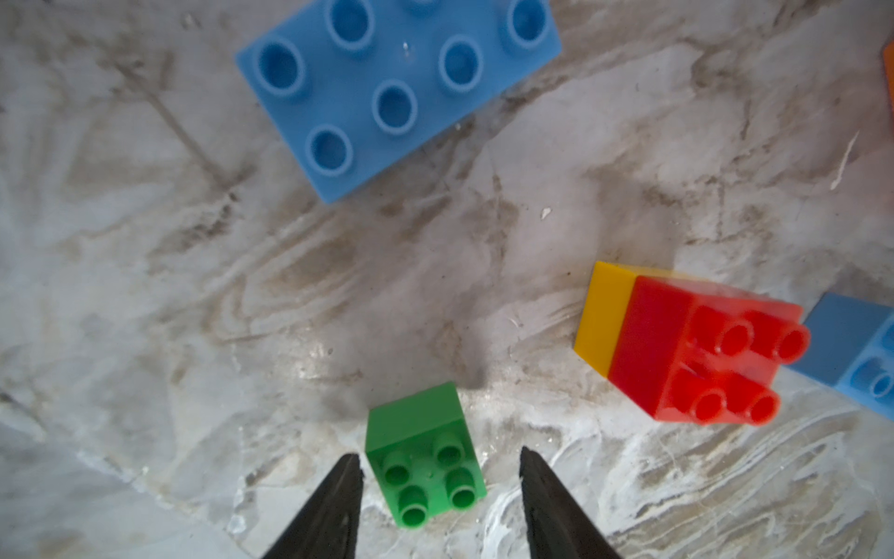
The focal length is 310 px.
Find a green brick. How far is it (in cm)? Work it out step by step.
Pixel: (425, 450)
Edges: (375, 475), (471, 441)
Size in the image = √((471 - 375)² + (475 - 441)²) = 102 px
Real size ≈ 3.0 cm
Distance = focal length × real size / size in the image = 310 × 3.0 / 102 = 9.1 cm
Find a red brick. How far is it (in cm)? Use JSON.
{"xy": [696, 348], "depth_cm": 7.8}
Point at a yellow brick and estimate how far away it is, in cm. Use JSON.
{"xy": [604, 315], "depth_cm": 10.0}
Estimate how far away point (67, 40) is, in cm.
7.3
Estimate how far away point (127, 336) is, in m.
0.092
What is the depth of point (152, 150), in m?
0.081
